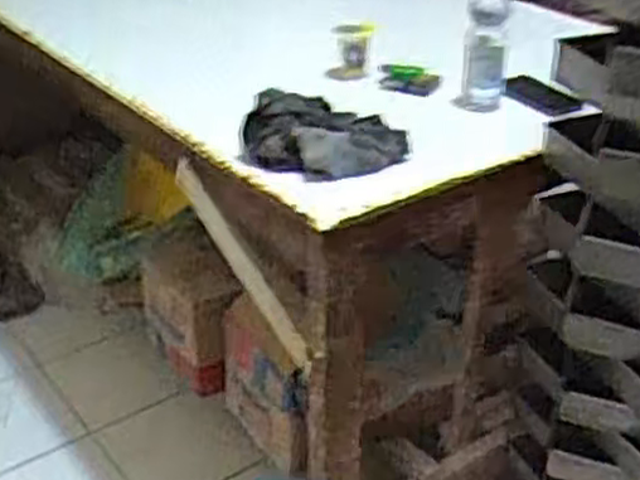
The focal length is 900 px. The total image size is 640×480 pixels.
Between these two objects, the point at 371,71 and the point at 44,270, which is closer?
the point at 371,71

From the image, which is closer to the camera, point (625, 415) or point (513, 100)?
point (625, 415)

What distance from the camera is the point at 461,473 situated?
5.373 feet

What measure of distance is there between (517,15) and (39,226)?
4.543 ft

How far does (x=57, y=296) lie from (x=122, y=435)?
0.562 meters

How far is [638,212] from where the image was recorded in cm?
110.6

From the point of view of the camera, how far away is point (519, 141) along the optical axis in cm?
133.3

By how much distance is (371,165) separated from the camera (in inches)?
49.04

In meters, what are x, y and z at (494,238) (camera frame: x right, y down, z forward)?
(0.271, -0.002, 1.405)

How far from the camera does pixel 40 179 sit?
2.244 m

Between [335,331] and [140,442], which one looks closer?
[335,331]

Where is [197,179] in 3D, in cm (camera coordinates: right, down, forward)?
(-17.7, -8.7, 130.2)

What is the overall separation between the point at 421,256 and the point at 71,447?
3.112 ft

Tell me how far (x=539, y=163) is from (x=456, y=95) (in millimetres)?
186

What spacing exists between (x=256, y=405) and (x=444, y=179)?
579 millimetres

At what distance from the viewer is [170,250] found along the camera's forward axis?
171.0cm

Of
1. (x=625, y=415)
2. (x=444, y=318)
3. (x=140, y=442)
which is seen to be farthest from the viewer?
(x=140, y=442)

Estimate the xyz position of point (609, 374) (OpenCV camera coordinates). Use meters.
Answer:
(0.390, 0.182, 1.212)

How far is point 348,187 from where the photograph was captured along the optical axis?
47.79 inches

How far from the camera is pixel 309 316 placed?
4.165ft

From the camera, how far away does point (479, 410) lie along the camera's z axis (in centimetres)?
164.2

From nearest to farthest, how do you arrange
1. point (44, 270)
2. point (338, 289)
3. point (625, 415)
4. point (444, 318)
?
1. point (625, 415)
2. point (338, 289)
3. point (444, 318)
4. point (44, 270)

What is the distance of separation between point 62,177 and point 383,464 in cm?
114.7
